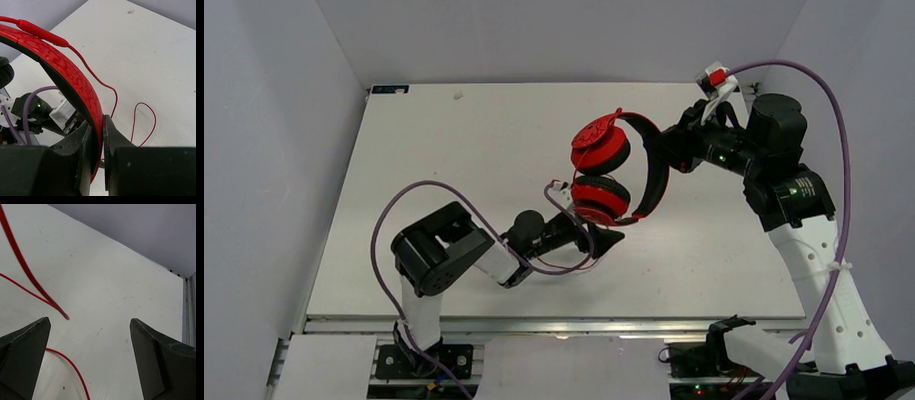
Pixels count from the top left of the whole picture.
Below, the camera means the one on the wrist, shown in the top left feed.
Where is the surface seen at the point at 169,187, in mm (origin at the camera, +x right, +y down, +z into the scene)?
(14, 18, 30)

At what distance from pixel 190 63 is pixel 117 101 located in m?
0.29

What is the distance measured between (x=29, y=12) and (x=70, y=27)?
0.627 ft

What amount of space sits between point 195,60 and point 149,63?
15.5 cm

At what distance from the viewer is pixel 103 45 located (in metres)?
0.68

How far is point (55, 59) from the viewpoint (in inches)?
3.94

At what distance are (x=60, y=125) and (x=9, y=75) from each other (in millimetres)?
225

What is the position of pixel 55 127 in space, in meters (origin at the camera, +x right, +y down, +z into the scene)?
(-0.101, 0.070, 0.387)

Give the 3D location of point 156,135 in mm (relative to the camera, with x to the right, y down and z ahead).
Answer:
(175, 111, 462)

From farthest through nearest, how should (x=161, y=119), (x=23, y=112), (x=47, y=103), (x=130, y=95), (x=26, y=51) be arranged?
(x=130, y=95)
(x=161, y=119)
(x=47, y=103)
(x=23, y=112)
(x=26, y=51)

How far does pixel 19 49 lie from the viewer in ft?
0.32

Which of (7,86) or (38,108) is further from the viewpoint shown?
(7,86)

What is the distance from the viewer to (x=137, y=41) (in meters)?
0.64

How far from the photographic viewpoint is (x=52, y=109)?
0.39 meters

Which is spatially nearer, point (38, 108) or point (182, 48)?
point (38, 108)

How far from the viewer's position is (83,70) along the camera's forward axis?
0.65m

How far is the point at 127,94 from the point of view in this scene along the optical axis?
54.9 cm

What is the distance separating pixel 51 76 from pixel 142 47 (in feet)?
1.93

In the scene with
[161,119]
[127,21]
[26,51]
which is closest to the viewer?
[26,51]

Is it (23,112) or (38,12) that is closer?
(23,112)

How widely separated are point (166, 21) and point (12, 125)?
67.1 centimetres

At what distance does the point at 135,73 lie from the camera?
0.58 m

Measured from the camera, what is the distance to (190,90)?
49.1cm
